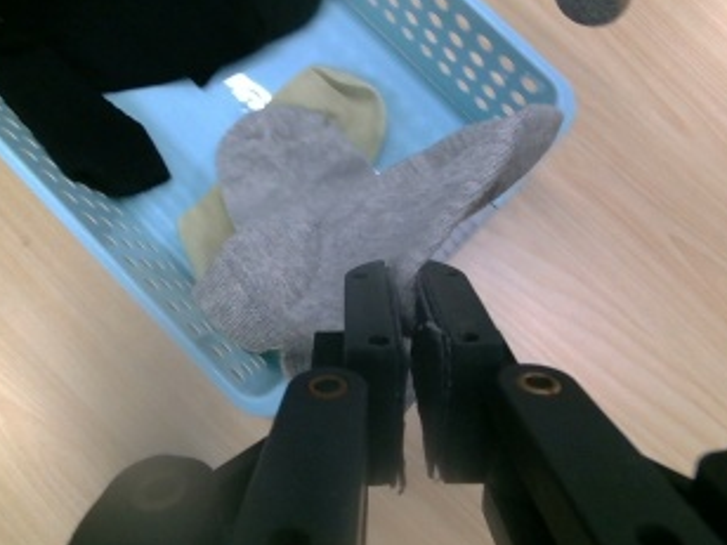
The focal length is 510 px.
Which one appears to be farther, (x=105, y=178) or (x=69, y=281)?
(x=69, y=281)

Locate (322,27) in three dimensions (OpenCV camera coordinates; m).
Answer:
(-0.026, -0.155, 0.323)

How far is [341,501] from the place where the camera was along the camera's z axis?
0.052 meters

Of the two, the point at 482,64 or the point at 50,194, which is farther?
the point at 482,64

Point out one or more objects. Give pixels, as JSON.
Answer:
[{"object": "grey sock", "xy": [352, 220]}]

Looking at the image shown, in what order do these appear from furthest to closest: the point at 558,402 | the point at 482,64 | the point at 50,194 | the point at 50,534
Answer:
the point at 50,534, the point at 482,64, the point at 50,194, the point at 558,402

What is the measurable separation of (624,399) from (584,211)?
0.117m

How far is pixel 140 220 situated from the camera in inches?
12.29

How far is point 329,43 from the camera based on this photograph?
1.059 ft

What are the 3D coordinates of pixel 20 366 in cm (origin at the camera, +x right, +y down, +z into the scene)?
(-21.2, 5.8, 31.1)

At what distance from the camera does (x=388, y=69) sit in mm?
321

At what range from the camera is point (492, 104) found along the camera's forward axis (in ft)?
0.950

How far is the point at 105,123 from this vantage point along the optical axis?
30.3cm

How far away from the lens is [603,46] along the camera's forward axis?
32.1cm

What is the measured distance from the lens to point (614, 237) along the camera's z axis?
0.316m

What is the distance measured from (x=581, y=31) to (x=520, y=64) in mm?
112

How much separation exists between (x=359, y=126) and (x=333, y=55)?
0.173 feet

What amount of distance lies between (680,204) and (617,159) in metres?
0.048
